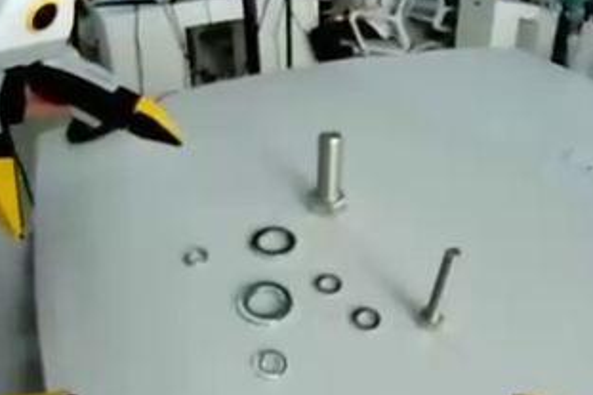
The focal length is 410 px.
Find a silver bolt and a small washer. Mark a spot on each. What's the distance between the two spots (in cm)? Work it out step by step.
Silver bolt: at (327, 199), depth ≈ 33.0 cm
Small washer: at (271, 241), depth ≈ 31.1 cm
Gap across the image ≈ 5.6 cm
Depth gap = 33.0 − 31.1 = 1.9 cm
Straight-line distance = √(gap across the image² + depth gap²) = √(5.6² + 1.9²) = 5.9 cm
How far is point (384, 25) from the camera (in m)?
2.122
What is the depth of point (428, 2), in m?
2.687
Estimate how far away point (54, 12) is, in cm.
22.2
